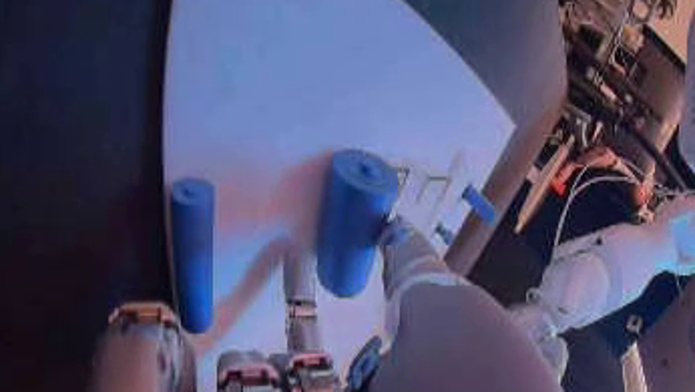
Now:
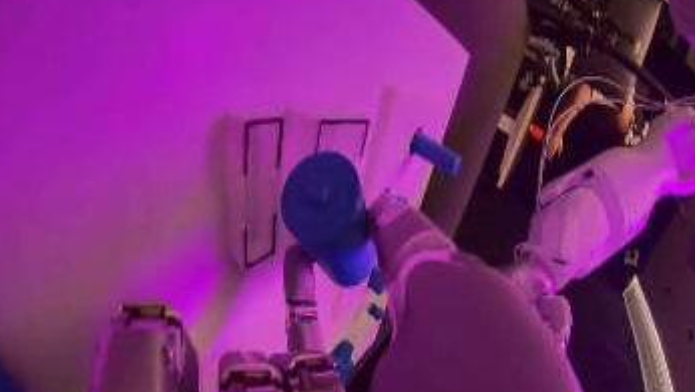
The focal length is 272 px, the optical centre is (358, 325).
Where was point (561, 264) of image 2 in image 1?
[563, 313]
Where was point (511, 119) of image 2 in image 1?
[538, 170]
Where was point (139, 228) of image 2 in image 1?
[307, 214]
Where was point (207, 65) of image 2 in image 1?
[375, 124]
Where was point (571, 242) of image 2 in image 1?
[574, 295]
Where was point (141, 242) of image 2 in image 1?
[304, 224]
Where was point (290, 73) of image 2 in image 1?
[411, 138]
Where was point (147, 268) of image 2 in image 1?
[300, 243]
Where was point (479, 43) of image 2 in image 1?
[524, 116]
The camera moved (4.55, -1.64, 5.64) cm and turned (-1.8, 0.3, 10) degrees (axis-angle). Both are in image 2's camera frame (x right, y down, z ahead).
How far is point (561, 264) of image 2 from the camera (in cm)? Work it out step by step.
In image 1: (563, 313)
Lens distortion: too large to triangulate
Estimated depth ≈ 29.2 cm
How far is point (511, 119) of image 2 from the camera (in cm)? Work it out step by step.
In image 1: (538, 170)
Lens distortion: too large to triangulate
Estimated depth ≈ 121.9 cm
